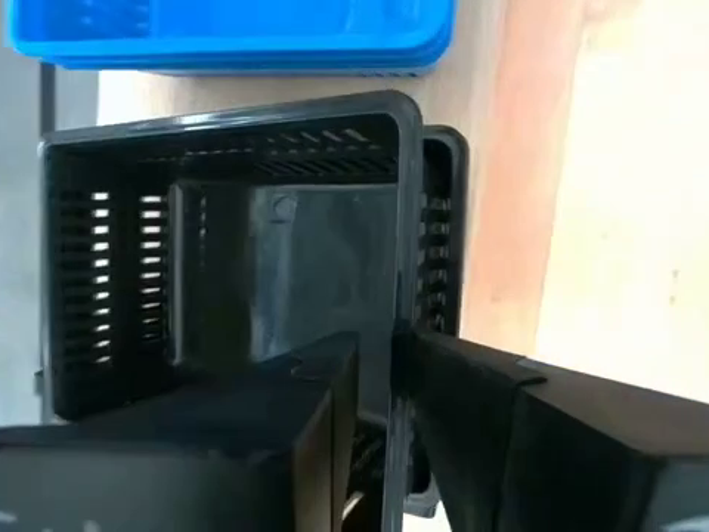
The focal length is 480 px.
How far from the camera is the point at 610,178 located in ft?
1.015

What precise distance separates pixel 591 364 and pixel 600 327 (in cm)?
2.5

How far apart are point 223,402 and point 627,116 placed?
1.096 ft

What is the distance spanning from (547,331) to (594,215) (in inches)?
3.23

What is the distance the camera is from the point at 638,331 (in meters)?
0.304

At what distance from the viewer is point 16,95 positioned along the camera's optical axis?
1341 mm

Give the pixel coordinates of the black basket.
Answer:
(220,253)

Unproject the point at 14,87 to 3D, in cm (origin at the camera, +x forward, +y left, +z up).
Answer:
(134.2, 98.0, 51.2)

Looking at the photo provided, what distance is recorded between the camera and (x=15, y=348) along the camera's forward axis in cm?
134.2

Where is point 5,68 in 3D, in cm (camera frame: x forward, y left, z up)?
(135.4, 101.5, 57.3)

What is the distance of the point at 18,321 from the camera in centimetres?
133.8

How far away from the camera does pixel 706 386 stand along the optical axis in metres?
0.291

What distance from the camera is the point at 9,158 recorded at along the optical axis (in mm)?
1350

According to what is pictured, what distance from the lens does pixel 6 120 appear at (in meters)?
1.354

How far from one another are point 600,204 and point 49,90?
58.05 inches
